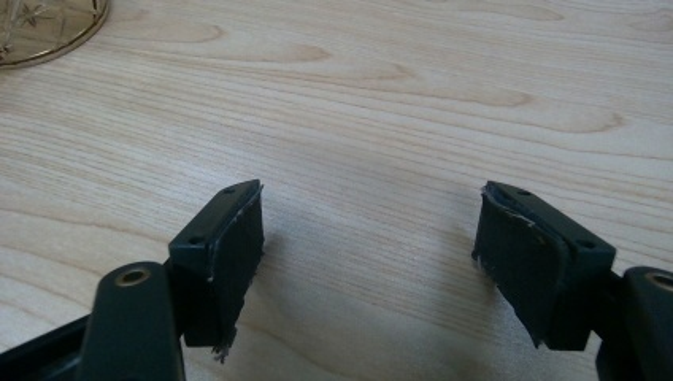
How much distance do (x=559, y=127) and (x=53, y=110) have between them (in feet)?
0.639

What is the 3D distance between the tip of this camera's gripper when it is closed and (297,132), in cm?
4.0

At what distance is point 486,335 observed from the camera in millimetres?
94

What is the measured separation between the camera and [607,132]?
0.128 meters

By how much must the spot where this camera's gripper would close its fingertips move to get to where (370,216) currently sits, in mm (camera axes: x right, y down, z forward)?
(2, 2, 0)

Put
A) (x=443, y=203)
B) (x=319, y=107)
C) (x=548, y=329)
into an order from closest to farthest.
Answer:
(x=548, y=329) → (x=443, y=203) → (x=319, y=107)

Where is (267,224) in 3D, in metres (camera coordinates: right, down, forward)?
(-0.022, 0.011, 0.111)

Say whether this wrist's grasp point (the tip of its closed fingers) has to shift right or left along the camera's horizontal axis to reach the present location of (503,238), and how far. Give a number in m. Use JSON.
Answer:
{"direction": "right", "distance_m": 0.029}

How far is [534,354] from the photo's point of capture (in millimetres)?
92

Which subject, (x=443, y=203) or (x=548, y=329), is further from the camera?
(x=443, y=203)

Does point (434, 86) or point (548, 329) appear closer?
point (548, 329)

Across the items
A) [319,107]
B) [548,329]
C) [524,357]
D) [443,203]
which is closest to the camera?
[548,329]

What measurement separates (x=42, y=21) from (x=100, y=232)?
117 millimetres

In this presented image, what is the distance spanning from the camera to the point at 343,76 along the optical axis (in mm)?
142

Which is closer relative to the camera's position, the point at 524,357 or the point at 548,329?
the point at 548,329

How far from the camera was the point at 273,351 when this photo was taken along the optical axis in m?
0.093

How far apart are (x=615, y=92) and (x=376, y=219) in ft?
0.373

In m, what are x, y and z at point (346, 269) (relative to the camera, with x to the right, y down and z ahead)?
(0.003, 0.024, 0.104)

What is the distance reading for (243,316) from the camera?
0.097 meters

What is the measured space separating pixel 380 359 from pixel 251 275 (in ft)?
0.135

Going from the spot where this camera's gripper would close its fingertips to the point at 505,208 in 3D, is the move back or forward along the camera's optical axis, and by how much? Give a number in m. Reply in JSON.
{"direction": "back", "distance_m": 0.036}

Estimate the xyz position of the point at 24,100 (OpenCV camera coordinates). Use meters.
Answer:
(-0.123, -0.035, 0.136)

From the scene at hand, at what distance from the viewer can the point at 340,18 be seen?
0.160m

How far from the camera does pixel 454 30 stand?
0.156 m

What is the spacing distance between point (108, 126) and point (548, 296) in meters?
0.148

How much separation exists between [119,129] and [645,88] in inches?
8.18

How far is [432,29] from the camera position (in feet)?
0.514
